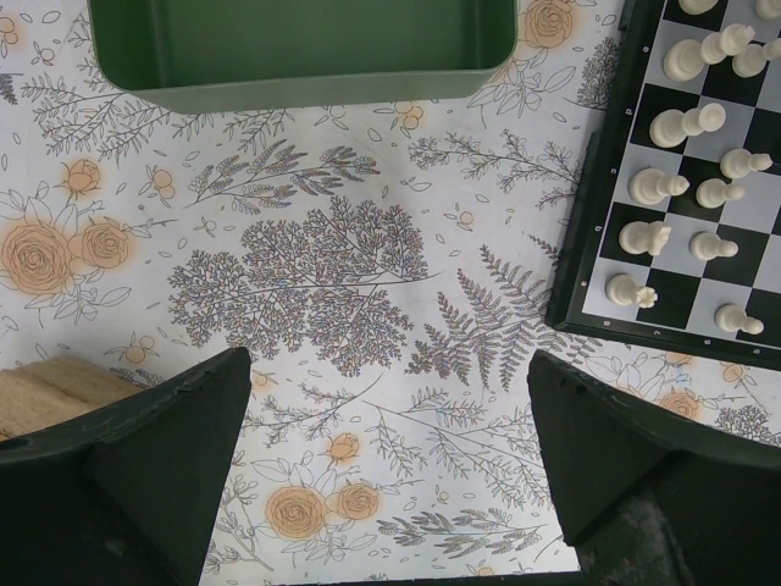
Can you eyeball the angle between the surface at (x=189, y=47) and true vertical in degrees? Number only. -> 89
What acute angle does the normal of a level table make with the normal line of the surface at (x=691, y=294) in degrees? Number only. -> 0
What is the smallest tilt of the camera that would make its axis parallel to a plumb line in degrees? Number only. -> 10
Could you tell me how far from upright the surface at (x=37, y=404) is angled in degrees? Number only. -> 87
